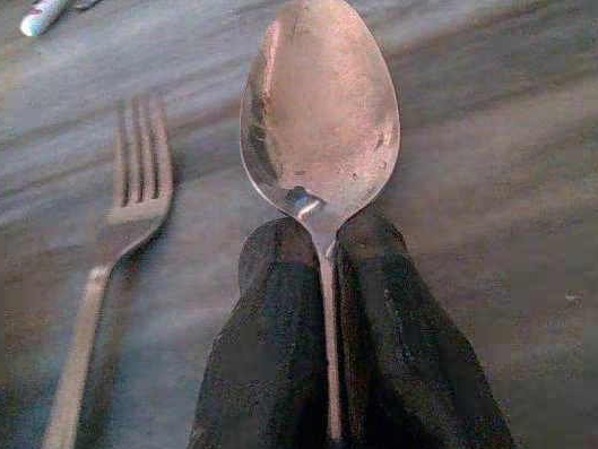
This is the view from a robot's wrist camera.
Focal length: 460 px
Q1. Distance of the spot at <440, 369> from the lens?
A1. Depth: 6.1 cm.

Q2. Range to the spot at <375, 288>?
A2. About 7.2 cm from the camera.

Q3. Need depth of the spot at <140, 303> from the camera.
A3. Maybe 11.1 cm.

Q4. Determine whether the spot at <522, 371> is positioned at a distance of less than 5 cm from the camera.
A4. no

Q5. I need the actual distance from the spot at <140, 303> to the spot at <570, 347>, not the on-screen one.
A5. approx 9.1 cm

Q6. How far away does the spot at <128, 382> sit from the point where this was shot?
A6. Depth: 9.9 cm.

